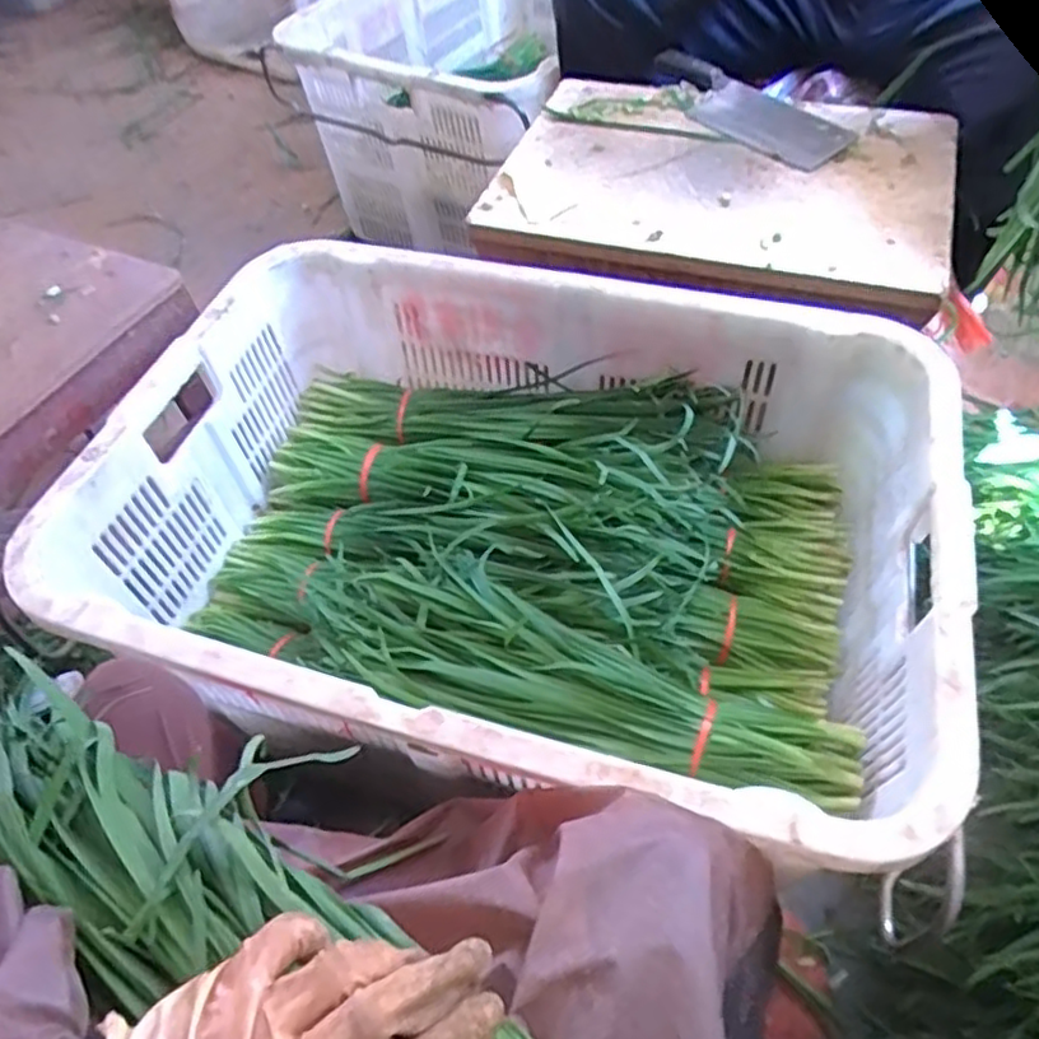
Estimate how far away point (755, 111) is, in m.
0.891
